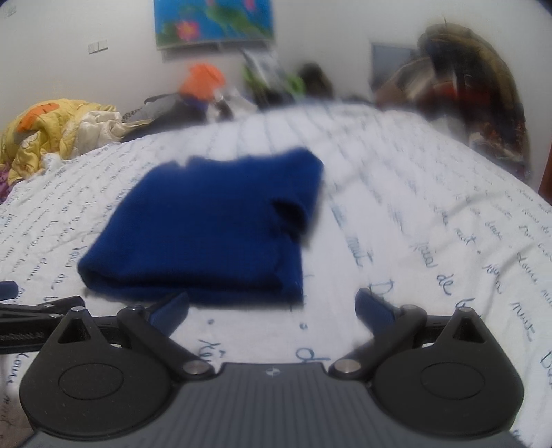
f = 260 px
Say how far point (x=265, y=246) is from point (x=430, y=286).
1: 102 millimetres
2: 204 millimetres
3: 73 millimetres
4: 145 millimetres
4: 145 millimetres
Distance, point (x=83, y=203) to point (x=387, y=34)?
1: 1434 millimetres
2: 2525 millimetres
2: 2525 millimetres
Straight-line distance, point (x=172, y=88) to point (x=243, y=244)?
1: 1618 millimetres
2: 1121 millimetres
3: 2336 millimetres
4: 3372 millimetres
3: 2336 millimetres
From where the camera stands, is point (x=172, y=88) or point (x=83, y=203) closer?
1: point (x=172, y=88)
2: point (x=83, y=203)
2: point (x=83, y=203)
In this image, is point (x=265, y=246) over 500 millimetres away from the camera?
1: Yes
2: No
2: No
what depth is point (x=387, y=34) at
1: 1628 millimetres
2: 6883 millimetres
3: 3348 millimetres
1: 1628 millimetres
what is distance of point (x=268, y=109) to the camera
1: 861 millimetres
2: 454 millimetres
1: 861 millimetres
